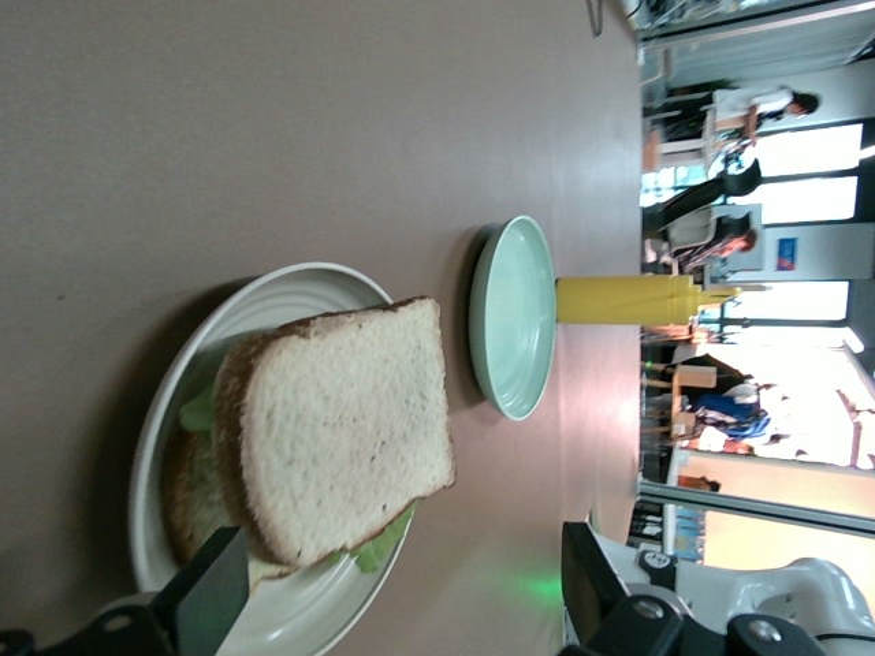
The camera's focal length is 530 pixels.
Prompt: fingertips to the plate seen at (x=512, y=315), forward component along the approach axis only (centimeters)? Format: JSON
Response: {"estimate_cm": 40.0}

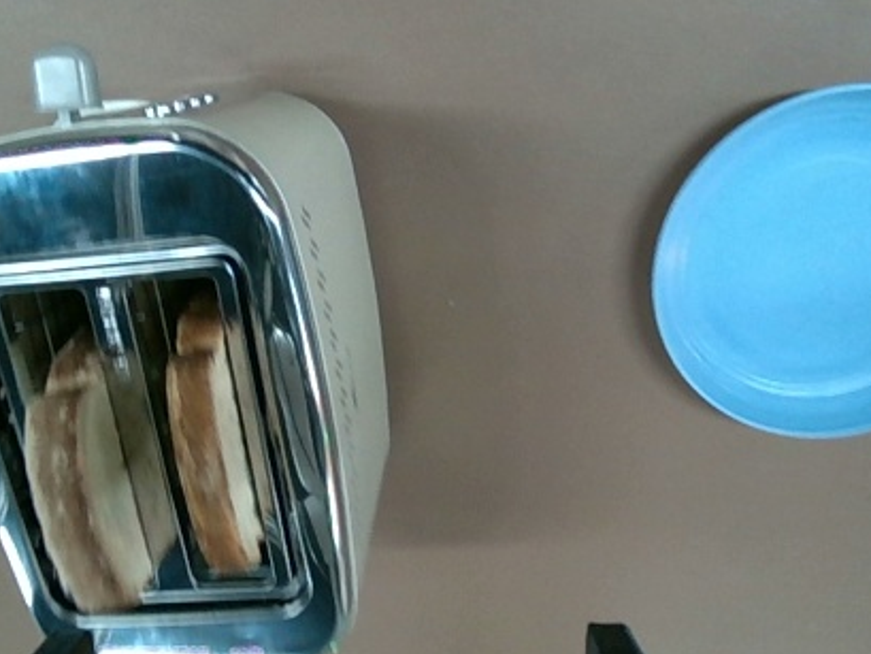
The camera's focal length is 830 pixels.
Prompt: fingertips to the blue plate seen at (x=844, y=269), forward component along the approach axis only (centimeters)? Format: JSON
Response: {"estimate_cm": 30.3}

